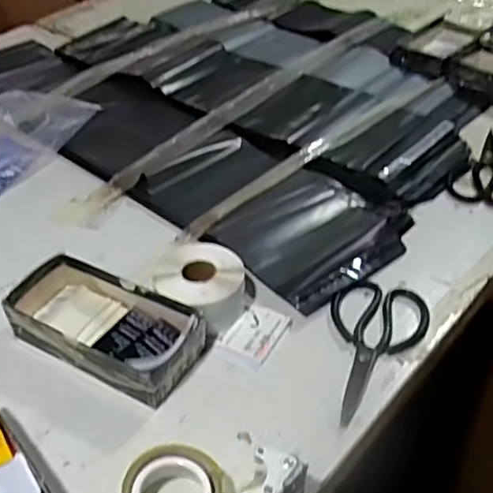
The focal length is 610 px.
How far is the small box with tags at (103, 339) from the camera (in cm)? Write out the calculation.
Edge pixels: (21, 280), (192, 369)
Real span: about 22.5 cm
Span in pixels = sqrt((192 - 21)^2 + (369 - 280)^2) = 193 px
Distance from the camera = focal length * real span / span in pixels = 610 * 22.5 / 193 = 71.1 cm
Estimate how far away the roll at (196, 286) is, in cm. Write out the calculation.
Edge pixels: (168, 252), (245, 308)
Real span: about 11.6 cm
Span in pixels = sqrt((245 - 168)^2 + (308 - 252)^2) = 95 px
Distance from the camera = focal length * real span / span in pixels = 610 * 11.6 / 95 = 74.5 cm
